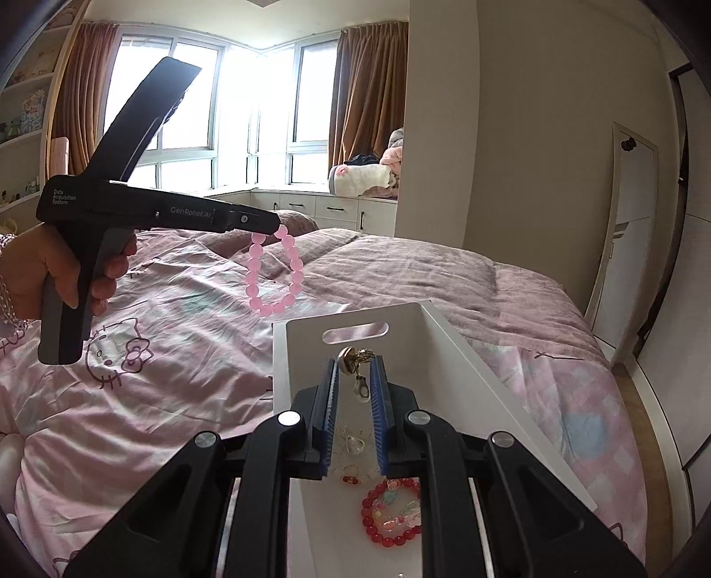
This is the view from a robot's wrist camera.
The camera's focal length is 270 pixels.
Query: Is distance camera to the small gold charm located at (356,358) smaller than 7.9 in? Reply YES or NO.
Result: YES
Query: Depth reading at the pink cartoon-print sheet located at (169,400) in inches?
Result: Estimated at 11.0 in.
Query: distance camera the white bin located at (449,356)
Report lengths in inches.
Result: Roughly 10.2 in.
Query: Can you tell how far the spot at pixel (323,140) is from the camera in inches?
Result: The spot at pixel (323,140) sits about 92.1 in away.
Query: What's the length of the vector from the pink cartoon-print sheet located at (169,400) to the small gold charm located at (356,358) in inches?
Result: About 12.0 in apart.
Query: Does the spot at pixel (293,326) lie farther from the camera than the spot at pixel (520,149)? Reply YES or NO.
Result: NO
Query: What's the range from the camera to the spot at pixel (278,139) in inches?
Result: Somewhere near 100.9 in.
